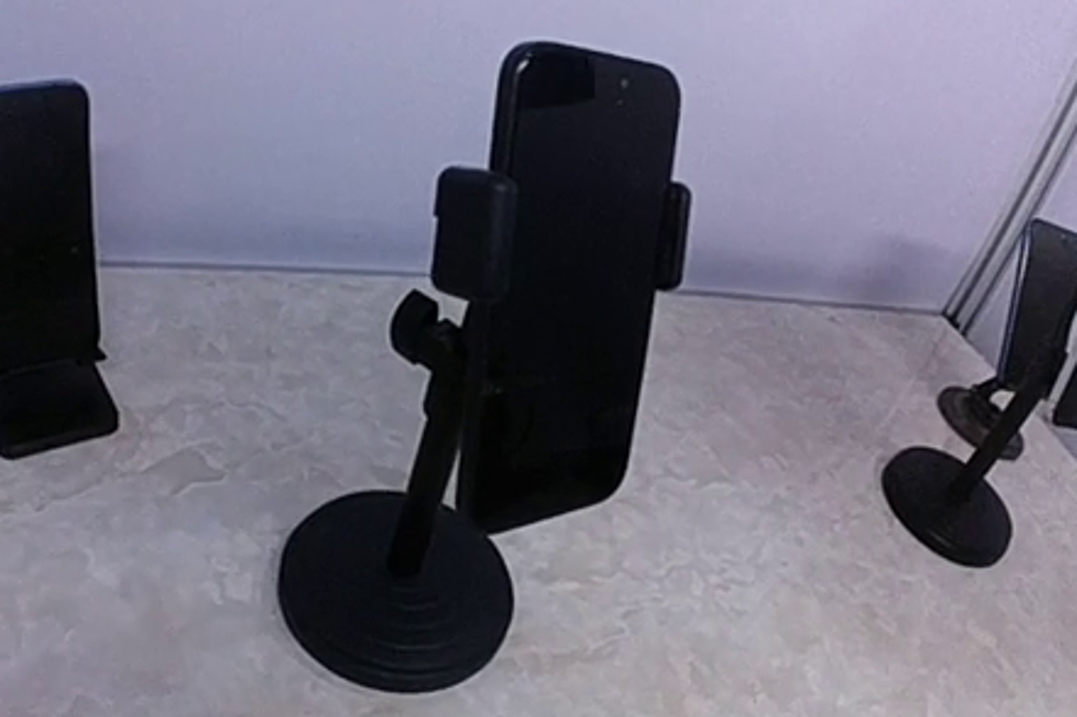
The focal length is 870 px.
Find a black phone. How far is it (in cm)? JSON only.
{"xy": [586, 118], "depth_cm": 23.6}
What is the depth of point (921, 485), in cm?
57.7
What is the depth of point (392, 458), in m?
0.479
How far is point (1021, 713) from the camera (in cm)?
43.7
